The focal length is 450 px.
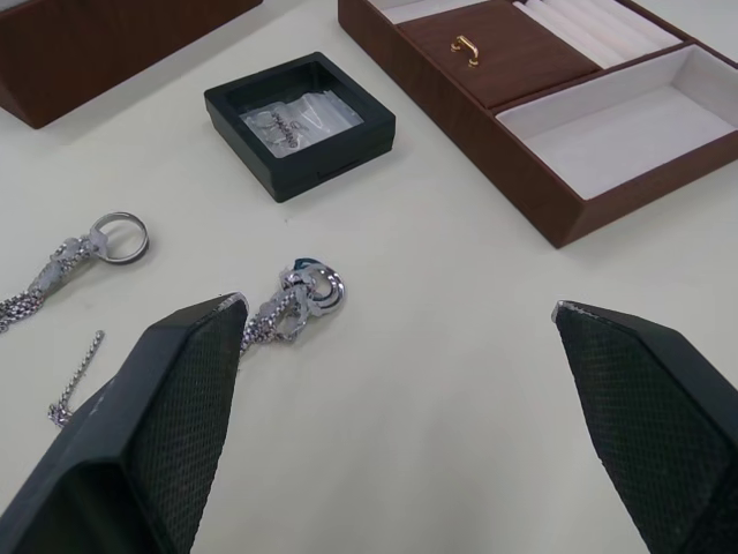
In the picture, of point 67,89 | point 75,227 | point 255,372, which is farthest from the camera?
point 67,89

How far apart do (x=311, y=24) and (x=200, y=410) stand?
0.963 feet

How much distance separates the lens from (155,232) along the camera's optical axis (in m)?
0.193

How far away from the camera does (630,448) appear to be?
0.076 m

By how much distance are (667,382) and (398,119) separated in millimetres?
207

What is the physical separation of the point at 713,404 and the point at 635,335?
0.016 metres

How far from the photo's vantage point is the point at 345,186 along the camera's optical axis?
0.710 feet

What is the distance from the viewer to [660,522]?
2.71 inches

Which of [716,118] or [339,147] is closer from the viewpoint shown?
[339,147]

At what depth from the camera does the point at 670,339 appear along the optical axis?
72 mm

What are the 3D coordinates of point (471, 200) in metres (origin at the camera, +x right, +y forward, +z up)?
(0.049, 0.214, 0.036)

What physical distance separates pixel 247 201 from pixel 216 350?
0.137m

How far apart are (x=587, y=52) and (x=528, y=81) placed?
5.4 cm

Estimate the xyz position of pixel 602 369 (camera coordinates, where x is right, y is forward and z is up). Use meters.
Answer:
(0.044, 0.084, -0.018)

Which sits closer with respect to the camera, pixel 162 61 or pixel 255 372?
pixel 255 372

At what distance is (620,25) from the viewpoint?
262 mm

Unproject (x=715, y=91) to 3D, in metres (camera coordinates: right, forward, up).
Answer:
(0.197, 0.251, 0.105)

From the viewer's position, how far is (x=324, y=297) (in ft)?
0.576

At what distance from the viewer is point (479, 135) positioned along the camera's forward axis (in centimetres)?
21.5

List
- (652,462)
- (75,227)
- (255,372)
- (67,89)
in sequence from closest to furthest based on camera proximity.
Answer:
1. (652,462)
2. (255,372)
3. (75,227)
4. (67,89)

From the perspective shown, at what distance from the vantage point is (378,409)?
6.07 inches

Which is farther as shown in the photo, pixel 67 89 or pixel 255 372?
pixel 67 89

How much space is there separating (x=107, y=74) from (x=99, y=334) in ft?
0.516
